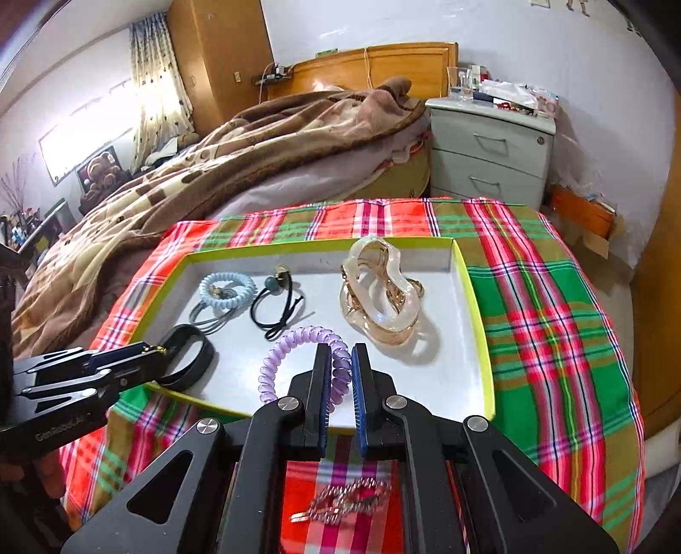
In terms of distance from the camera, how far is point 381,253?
20.5 centimetres

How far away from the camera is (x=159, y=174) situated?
2.983 ft

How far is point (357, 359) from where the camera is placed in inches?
4.01

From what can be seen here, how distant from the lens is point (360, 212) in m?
0.296

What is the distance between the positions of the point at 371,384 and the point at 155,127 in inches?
105.46

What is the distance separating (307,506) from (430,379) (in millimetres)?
111

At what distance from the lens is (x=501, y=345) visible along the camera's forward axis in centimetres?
16.1

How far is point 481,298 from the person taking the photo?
0.641 feet

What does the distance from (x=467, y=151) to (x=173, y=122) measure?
2.452 meters

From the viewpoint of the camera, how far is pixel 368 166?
61.9 cm

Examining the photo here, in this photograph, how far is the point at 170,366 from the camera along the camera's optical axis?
18.9 cm

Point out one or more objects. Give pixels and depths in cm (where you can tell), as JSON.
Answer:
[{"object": "purple spiral hair tie", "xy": [298, 341]}, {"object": "pink rhinestone clip", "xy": [341, 503], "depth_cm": 10.8}]

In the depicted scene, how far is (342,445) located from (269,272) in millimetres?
174

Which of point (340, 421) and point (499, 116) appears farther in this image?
point (499, 116)

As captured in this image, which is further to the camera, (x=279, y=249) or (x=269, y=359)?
(x=279, y=249)

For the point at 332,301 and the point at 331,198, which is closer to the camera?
the point at 332,301

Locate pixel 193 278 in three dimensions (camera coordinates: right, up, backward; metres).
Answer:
(-0.164, 0.009, -0.264)

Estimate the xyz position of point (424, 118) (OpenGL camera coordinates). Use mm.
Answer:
(283, 551, -703)
